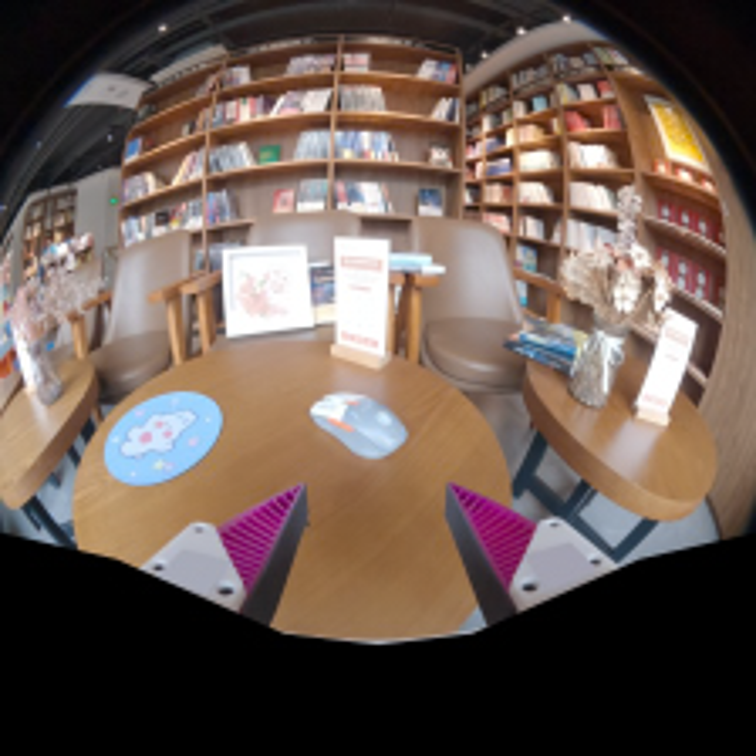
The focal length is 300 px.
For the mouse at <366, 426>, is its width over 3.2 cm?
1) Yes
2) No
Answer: 1
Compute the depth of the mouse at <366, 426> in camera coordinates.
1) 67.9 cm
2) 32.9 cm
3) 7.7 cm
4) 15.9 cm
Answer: 2
